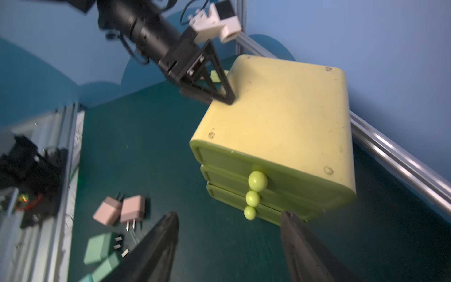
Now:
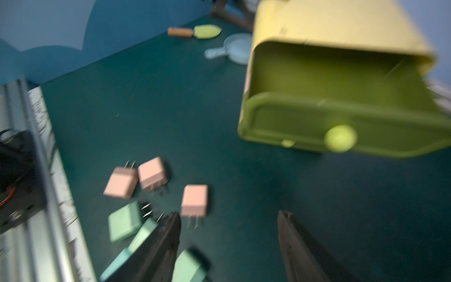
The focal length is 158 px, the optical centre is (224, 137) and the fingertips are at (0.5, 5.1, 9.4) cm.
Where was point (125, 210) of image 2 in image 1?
[101, 239]
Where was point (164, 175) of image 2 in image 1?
[139, 214]
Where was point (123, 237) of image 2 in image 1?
[93, 262]
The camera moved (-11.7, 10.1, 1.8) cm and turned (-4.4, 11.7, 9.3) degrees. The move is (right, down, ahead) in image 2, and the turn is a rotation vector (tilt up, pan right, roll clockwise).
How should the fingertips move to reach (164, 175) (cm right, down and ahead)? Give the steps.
Same point in image 1: (139, 214)
Lens distortion: small
With the camera's turn undone = (139, 214) rotated by (4.4, -11.7, -9.3) degrees = (111, 225)
Shift in x = 111 - 164 = -53 px
Pixels from centre = 111 - 224 = -113 px
Depth = (focal length * move right - pixels from centre * move ahead) / shift = (158 * (-11.7) - (-113) * 1.8) / (-53) = (-1848.6 - (-203.4)) / (-53) = -1645.2 / (-53) = 31.0 cm
Right of the camera ~ -11.8 cm
Down from the camera ~ 7.0 cm
From the fingertips = (right, down, depth) - fingertips = (-11.8, 7.0, 31.0) - (0.5, 5.1, 9.4) = (-12.3, 1.9, 21.6) cm
Would the fingertips close on that exact spot? no
